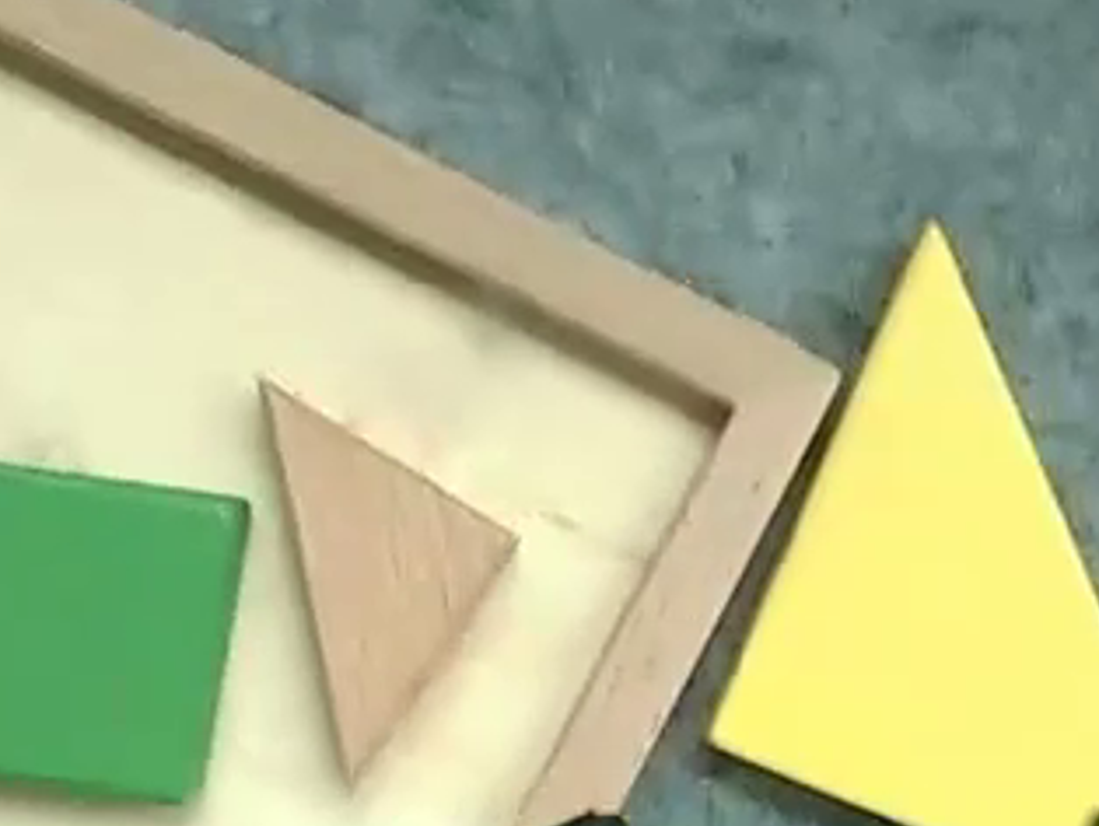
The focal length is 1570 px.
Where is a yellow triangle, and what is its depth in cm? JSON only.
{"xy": [932, 677], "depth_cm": 18.4}
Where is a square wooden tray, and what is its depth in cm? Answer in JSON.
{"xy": [12, 222], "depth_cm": 18.3}
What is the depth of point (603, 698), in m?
0.181
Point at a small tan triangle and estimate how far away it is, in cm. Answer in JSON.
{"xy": [400, 565], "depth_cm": 17.8}
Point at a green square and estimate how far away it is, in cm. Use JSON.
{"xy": [61, 614], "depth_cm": 17.3}
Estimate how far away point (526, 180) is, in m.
0.192
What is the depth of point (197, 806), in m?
0.182
